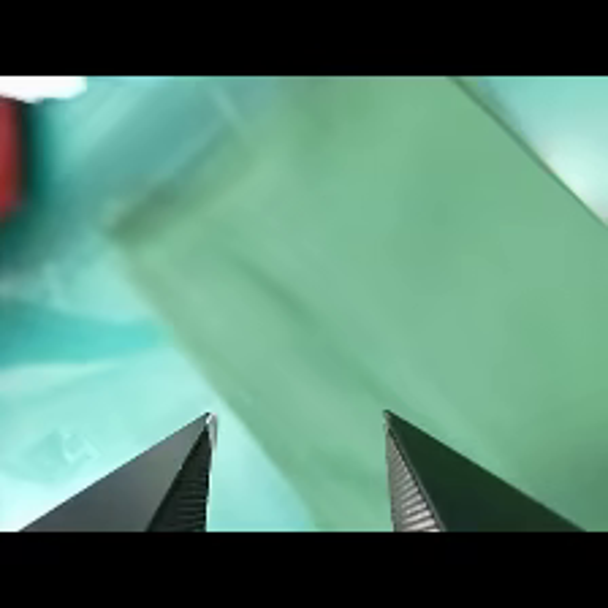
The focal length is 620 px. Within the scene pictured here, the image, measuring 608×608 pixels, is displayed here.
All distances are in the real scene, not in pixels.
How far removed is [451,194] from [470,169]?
14mm

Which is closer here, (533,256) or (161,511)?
(161,511)

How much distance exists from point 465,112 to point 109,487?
0.830 ft

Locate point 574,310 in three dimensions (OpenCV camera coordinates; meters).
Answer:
(0.136, -0.012, 0.274)

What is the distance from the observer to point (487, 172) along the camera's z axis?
29.2 centimetres

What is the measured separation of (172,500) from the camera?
12.7cm

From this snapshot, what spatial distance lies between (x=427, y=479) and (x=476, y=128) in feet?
0.710

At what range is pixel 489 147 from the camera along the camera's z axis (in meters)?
0.290

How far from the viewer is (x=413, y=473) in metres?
0.138

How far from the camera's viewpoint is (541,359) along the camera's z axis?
281mm

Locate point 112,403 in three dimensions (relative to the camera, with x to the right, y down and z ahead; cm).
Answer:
(-9.4, 4.1, 38.5)

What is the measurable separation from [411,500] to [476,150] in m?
0.206

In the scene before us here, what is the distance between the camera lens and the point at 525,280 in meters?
0.284

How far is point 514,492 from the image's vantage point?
0.119 meters

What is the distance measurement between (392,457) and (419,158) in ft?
0.630

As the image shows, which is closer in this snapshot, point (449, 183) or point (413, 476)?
point (413, 476)

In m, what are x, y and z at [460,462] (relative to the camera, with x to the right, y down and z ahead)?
(0.042, 0.027, 0.133)

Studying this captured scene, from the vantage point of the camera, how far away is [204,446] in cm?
15.1

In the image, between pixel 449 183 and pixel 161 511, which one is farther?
pixel 449 183

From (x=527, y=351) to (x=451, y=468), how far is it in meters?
0.175

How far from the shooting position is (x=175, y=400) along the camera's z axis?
0.366 m
